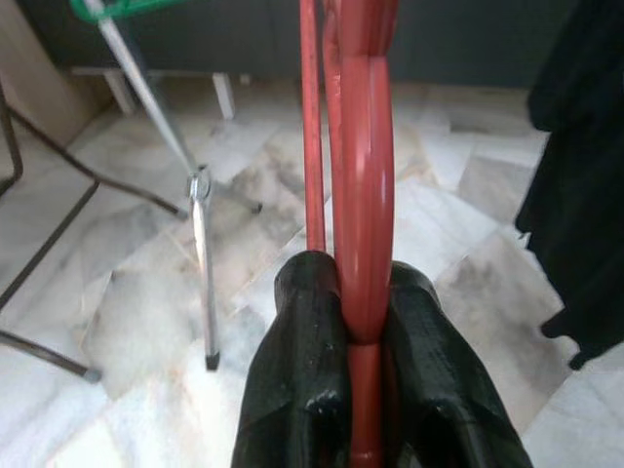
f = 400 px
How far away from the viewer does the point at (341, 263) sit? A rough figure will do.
around 3 inches
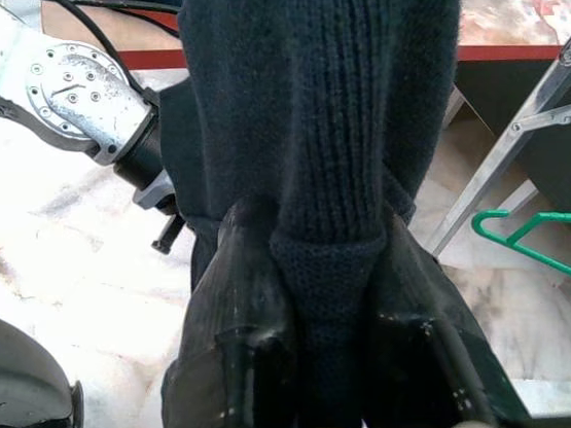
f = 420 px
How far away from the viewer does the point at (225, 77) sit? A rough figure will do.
around 3 inches
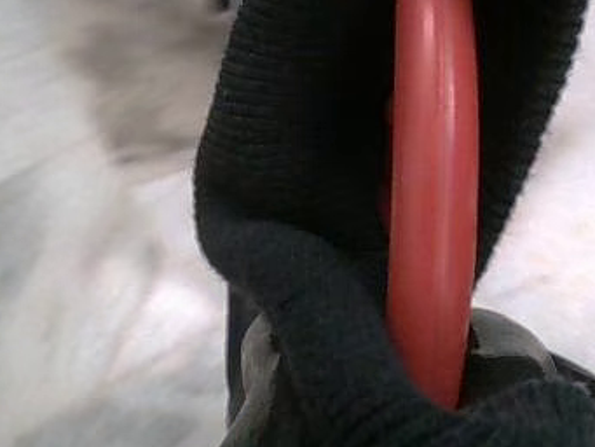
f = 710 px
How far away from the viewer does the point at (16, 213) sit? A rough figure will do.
around 36 inches
